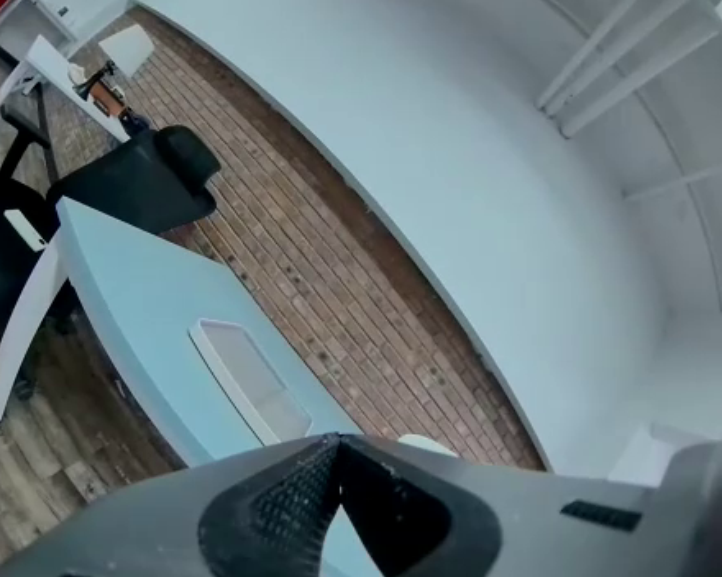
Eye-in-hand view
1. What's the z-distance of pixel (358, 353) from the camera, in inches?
45.6 in
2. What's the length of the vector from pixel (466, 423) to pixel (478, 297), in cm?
69.8 cm
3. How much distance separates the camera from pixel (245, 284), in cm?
112.0 cm
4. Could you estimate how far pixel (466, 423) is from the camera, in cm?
119.4 cm
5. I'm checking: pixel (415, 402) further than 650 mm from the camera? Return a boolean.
true
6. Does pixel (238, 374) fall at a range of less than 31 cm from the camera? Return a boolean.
false
